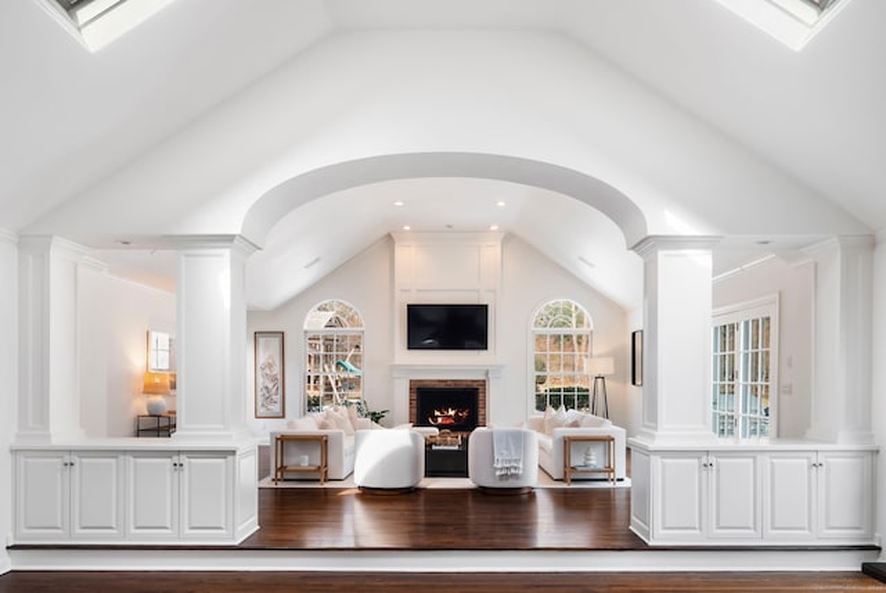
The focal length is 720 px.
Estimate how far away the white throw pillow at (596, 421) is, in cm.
861.7
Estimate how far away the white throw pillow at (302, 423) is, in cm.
835.9
